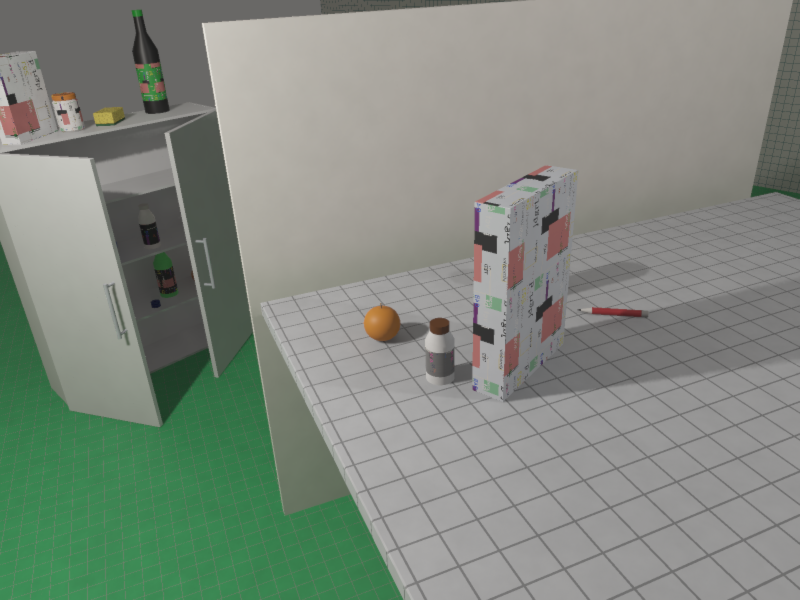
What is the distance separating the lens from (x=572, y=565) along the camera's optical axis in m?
0.698

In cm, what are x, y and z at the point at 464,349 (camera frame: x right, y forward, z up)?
(10.8, 109.4, -8.3)

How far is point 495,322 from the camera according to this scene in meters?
0.909

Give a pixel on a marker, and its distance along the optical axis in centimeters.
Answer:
(616, 312), 116.7 centimeters

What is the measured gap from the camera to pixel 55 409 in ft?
6.816

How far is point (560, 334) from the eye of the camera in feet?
3.518

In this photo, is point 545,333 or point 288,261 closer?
point 545,333

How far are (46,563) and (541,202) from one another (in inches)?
56.14

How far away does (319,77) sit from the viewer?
1223 millimetres

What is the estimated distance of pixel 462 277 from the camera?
4.402ft

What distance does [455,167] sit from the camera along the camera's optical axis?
1.415 m

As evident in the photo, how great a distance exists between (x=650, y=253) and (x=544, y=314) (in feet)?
1.765

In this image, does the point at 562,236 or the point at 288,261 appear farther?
the point at 288,261

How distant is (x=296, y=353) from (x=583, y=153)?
862mm

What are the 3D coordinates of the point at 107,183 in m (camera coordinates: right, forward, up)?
(-0.952, 2.119, 0.379)

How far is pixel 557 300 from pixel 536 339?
0.076 meters

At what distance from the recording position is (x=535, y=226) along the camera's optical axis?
35.10 inches

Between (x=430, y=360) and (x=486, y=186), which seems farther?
(x=486, y=186)
